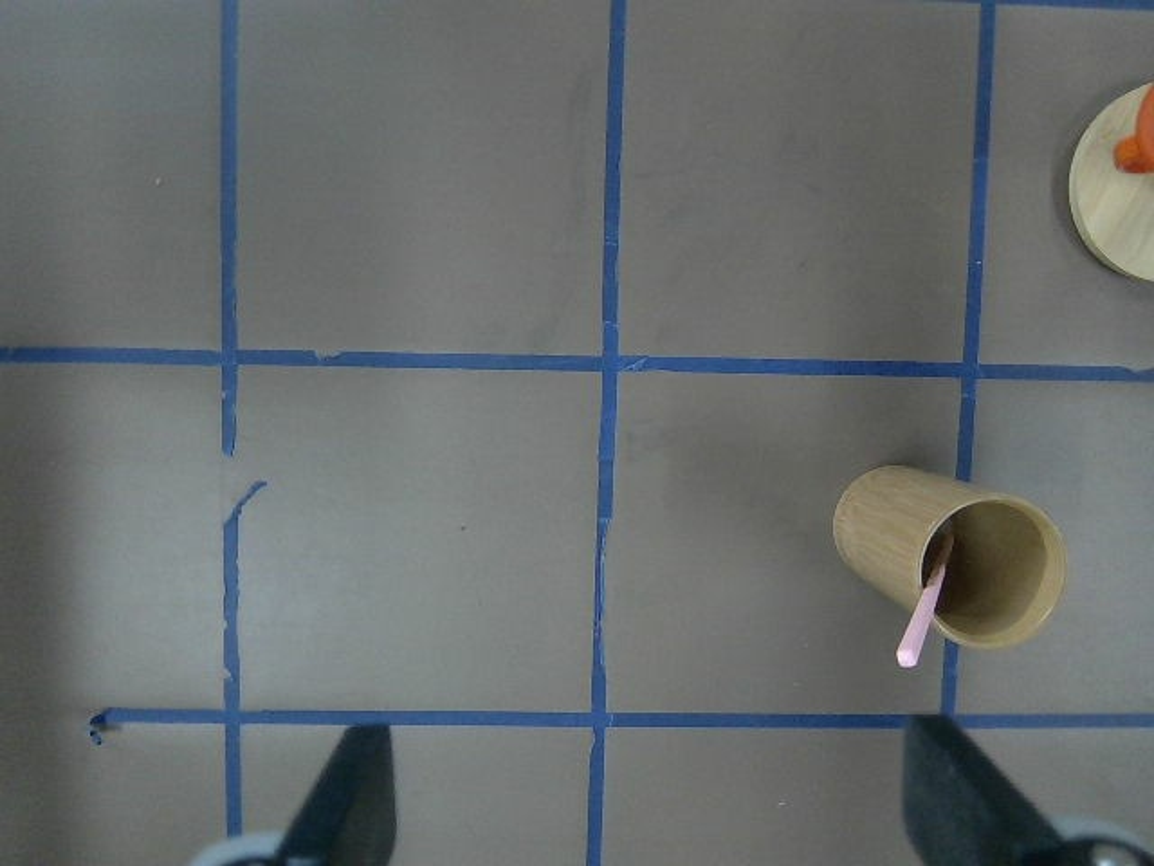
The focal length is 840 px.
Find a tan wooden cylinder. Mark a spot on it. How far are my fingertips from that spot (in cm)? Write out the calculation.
Where the fingertips would meet: pixel (642, 735), depth ≈ 16.0 cm
Tan wooden cylinder: pixel (1003, 585), depth ≈ 46.9 cm
Ahead = object depth − fingertip depth = 46.9 − 16.0 = 30.9 cm
Right of the fingertips ≈ 22.5 cm
Down from the fingertips ≈ 2.8 cm
Straight-line distance = √(ahead² + right² + down²) = √(30.9² + 22.5² + 2.8²) = 38.3 cm
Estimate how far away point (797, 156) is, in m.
0.53
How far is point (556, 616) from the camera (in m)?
0.55
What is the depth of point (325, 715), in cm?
55.5
